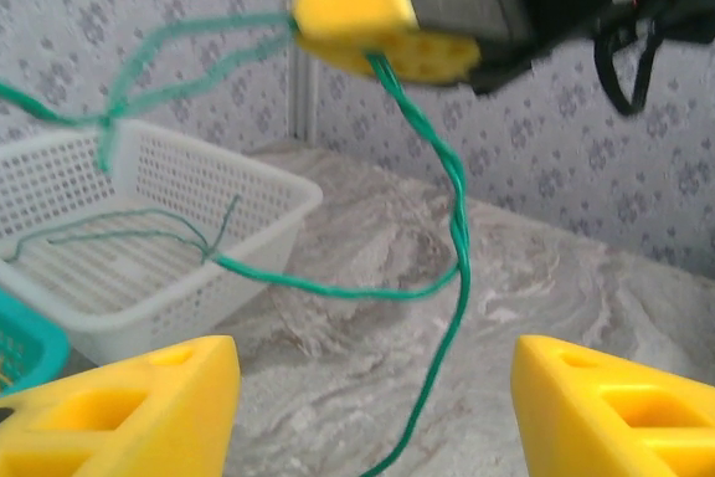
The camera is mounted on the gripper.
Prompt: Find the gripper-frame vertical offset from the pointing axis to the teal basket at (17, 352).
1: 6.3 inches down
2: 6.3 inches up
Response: 1

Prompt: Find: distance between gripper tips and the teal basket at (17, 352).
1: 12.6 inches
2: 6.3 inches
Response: 1

